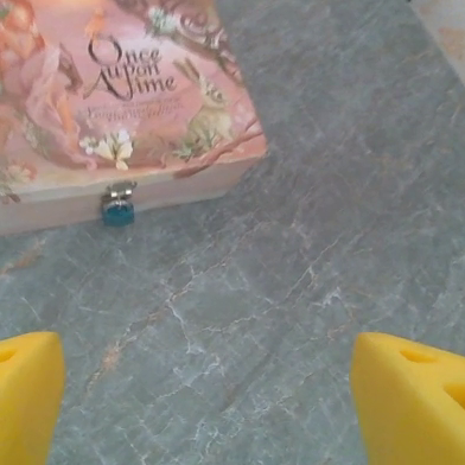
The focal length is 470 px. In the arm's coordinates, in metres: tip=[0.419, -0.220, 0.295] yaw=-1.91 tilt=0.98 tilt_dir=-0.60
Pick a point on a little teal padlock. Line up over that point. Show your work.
Little teal padlock: pixel (118, 210)
Spot straight below the gripper: (69, 402)
Gap right in the image ≈ 0.015 m
Gap up in the image ≈ 0.131 m
Image right, in the arm's axes = (cos(yaw), sin(yaw)) = (cos(-1.91), sin(-1.91)) = (-0.333, -0.943)
Image up, in the arm's axes = (-sin(yaw), cos(yaw)) = (0.943, -0.333)
Move = gap right × image right + gap up × image up = 0.015 × (-0.333, -0.943) + 0.131 × (0.943, -0.333) = (0.119, -0.058) m
New position = tip + move = (0.419, -0.220) + (0.119, -0.058) = (0.538, -0.278) m
Length of the move = √(0.119² + (-0.058)²) = 0.132 m
Lined up already (within 0.02 m)? 0.132 ≥ 0.02, so no
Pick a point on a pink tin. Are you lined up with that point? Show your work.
Pink tin: pixel (78, 102)
Spot straight below the gripper: (69, 402)
Gap right in the image ≈ -0.025 m
Gap up in the image ≈ 0.192 m
Image right, in the arm's axes = (cos(yaw), sin(yaw)) = (cos(-1.91), sin(-1.91)) = (-0.333, -0.943)
Image up, in the arm's axes = (-sin(yaw), cos(yaw)) = (0.943, -0.333)
Move = gap right × image right + gap up × image up = -0.025 × (-0.333, -0.943) + 0.192 × (0.943, -0.333) = (0.189, -0.040) m
New position = tip + move = (0.419, -0.220) + (0.189, -0.040) = (0.608, -0.260) m
Length of the move = √(0.189² + (-0.040)²) = 0.193 m
Lined up (within 0.02 m)? 0.193 ≥ 0.02, so no
